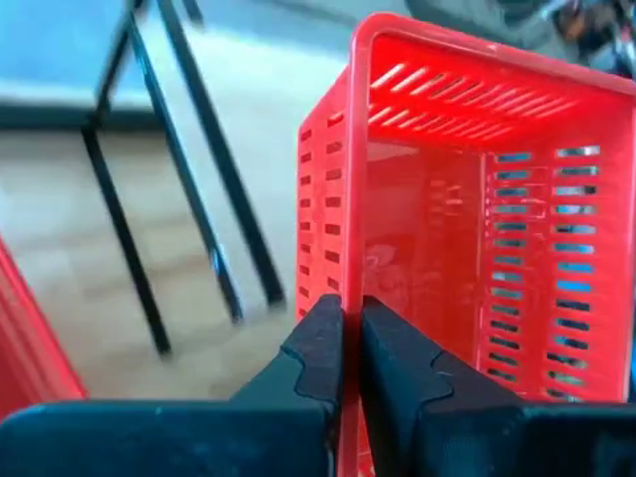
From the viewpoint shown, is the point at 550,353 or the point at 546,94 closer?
the point at 546,94

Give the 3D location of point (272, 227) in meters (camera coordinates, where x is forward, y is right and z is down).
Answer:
(0.231, -0.025, -0.006)

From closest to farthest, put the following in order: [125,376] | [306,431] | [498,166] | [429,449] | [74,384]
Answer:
[306,431], [429,449], [498,166], [74,384], [125,376]

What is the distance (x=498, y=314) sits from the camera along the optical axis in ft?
0.601

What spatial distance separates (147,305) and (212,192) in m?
0.166

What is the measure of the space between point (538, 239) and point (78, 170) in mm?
345

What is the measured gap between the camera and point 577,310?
158 millimetres

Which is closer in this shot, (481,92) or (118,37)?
(481,92)

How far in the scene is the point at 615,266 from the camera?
14.8 centimetres

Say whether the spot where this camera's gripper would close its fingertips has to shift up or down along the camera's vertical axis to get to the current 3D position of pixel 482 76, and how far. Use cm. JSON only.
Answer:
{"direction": "up", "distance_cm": 6.9}

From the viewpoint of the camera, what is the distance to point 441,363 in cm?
7.0

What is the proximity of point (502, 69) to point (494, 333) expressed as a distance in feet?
0.362

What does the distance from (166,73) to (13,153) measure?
17.1 centimetres

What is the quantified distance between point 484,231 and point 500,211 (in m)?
0.011

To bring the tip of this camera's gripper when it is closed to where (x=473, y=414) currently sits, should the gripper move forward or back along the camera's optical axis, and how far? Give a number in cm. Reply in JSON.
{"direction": "back", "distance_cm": 6.4}

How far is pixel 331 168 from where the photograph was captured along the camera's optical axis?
118mm

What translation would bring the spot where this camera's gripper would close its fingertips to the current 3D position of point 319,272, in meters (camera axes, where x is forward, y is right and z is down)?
(0.017, -0.009, -0.010)

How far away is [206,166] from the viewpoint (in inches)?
8.91

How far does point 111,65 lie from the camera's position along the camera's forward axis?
11.75 inches

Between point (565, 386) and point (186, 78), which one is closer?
point (565, 386)

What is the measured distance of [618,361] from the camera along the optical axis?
0.146m

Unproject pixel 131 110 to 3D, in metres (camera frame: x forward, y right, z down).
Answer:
(0.387, -0.168, -0.116)

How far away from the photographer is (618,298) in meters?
0.147

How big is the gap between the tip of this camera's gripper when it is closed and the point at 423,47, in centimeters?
7.2

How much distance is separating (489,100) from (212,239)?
157 mm

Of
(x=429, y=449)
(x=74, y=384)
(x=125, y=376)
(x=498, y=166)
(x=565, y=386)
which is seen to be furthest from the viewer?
(x=125, y=376)

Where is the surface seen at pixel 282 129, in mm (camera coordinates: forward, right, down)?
(282, -23, -72)
